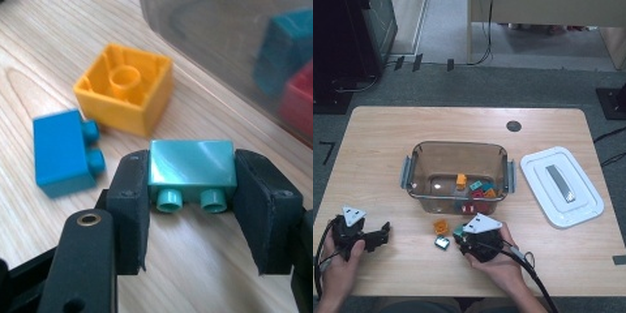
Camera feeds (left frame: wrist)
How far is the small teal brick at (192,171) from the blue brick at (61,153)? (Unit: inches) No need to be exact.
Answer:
I get 2 in.
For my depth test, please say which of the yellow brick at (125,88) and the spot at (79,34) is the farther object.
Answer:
I think the spot at (79,34).
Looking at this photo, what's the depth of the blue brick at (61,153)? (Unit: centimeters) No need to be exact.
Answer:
Somewhere near 11 cm.
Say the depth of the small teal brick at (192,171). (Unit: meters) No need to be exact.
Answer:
It's roughly 0.09 m from the lens.
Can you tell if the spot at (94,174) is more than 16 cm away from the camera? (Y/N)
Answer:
N
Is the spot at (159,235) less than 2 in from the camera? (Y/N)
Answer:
N
